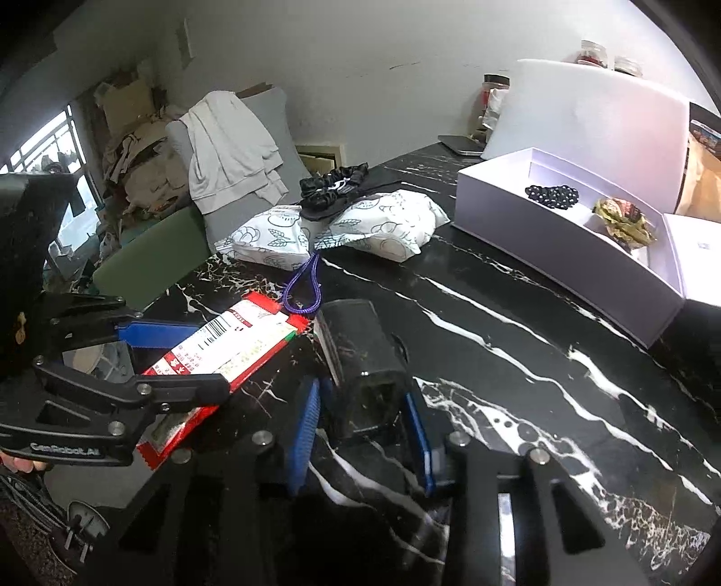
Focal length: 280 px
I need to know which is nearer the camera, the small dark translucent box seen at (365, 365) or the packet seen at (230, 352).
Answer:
the small dark translucent box
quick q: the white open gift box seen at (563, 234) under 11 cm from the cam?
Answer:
no
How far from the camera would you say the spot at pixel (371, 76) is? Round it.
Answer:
approx. 57 cm
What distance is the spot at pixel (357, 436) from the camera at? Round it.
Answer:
approx. 12 cm
